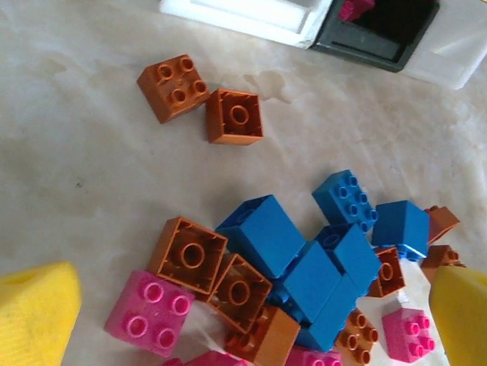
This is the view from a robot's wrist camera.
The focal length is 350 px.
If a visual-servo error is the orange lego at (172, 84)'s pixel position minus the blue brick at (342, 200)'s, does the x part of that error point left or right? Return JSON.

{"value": "left"}

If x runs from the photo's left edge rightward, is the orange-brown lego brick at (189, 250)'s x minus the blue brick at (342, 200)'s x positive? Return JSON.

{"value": "no"}

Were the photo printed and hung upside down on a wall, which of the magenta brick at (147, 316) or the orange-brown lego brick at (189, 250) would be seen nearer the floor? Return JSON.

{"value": "the orange-brown lego brick"}

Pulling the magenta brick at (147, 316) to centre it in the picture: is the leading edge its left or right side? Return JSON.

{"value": "right"}

